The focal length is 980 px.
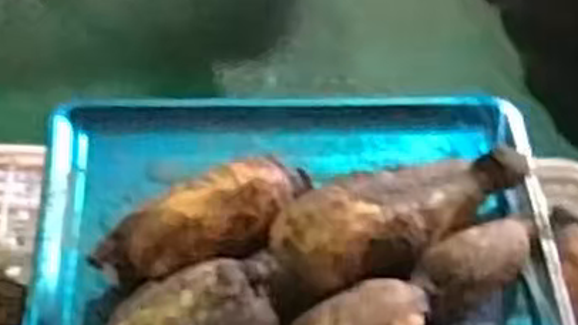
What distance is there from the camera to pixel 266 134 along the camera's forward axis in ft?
2.392

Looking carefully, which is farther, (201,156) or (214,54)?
(214,54)

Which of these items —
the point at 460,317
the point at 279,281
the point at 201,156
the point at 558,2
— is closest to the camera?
the point at 279,281

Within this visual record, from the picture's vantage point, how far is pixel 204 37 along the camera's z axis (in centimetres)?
142.4

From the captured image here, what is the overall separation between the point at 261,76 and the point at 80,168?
0.711m

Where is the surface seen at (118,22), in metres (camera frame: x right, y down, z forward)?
(-0.249, -0.205, 1.431)

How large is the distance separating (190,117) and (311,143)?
0.092 m

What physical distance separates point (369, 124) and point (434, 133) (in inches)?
1.93

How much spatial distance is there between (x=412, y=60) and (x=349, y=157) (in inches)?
26.25

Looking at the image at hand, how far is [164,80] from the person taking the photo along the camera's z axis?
1.361 meters

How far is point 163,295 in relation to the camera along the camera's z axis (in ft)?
1.819

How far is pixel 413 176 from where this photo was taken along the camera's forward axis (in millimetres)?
642

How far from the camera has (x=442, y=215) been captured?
633 millimetres

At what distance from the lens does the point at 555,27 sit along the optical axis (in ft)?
4.452

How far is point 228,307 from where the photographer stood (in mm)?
550

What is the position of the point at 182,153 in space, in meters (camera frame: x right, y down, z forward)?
(-0.077, -0.007, 0.712)

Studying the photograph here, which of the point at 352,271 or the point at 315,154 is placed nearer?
the point at 352,271

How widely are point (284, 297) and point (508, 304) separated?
15.9 centimetres

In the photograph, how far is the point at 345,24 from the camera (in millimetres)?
1437

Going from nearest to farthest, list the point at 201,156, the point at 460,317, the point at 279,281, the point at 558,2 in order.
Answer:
the point at 279,281
the point at 460,317
the point at 201,156
the point at 558,2

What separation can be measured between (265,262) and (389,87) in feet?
2.588

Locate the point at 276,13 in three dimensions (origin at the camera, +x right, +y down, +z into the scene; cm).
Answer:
(-1.8, -22.2, 146.9)
